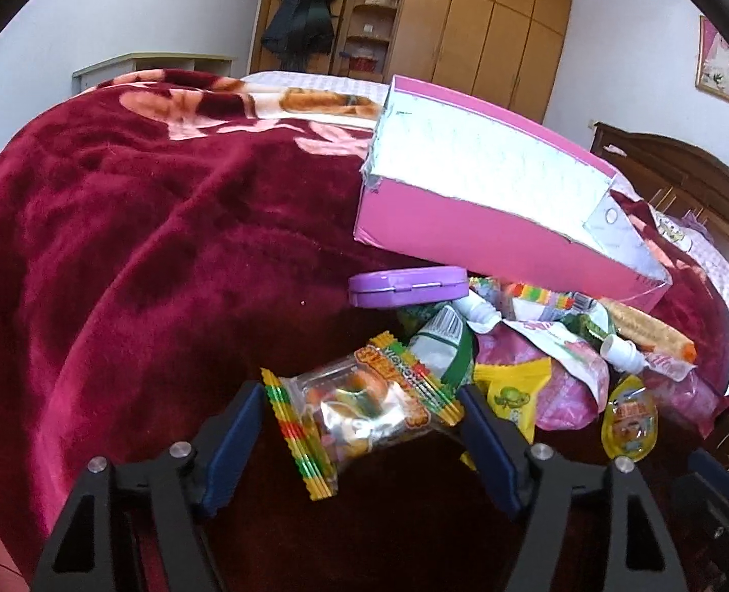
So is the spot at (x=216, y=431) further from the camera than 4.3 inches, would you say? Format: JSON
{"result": false}
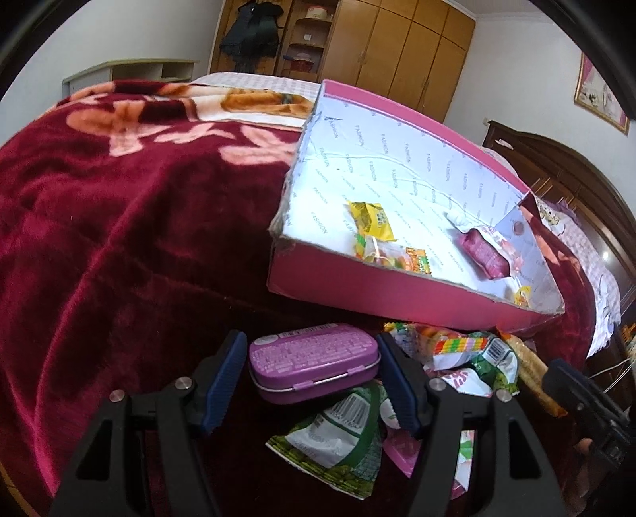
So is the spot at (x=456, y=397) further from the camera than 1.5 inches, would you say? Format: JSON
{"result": true}
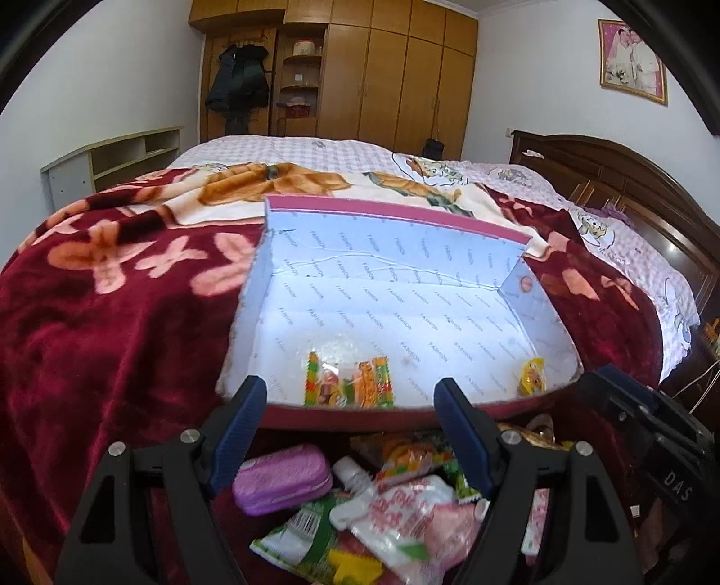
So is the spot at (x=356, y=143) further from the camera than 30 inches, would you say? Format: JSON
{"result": true}
